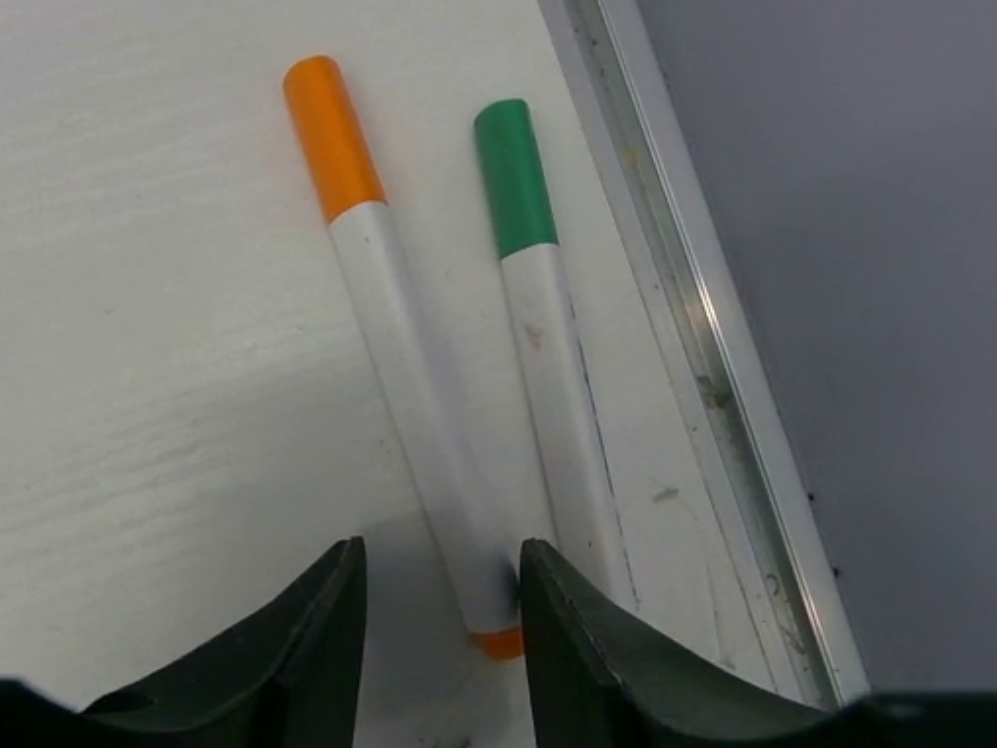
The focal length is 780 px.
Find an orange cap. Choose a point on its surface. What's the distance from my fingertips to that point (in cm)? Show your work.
Where the fingertips would meet: at (440, 521), depth ≈ 14.9 cm
Orange cap: at (332, 140), depth ≈ 15.0 cm
Ahead = object depth - fingertip depth = 15.0 - 14.9 = 0.1 cm
Right of the fingertips ≈ -2.1 cm
Down from the fingertips ≈ -7.4 cm
Straight-line distance = √(ahead² + right² + down²) = √(0.1² + (-2.1)² + (-7.4)²) = 7.7 cm
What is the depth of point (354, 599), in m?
0.13
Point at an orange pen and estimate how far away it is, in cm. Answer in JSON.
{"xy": [405, 356], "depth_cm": 15.7}
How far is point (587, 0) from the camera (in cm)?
19.3
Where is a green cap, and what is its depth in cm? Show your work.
Location: (513, 177)
Edges: (496, 103), (528, 247)
Size in pixels = √((528 - 496)² + (247 - 103)²) = 148 px
True size ≈ 3.0 cm
Distance = focal length · true size / size in pixels = 780 · 3.0 / 148 = 15.8 cm
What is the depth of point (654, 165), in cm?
19.3
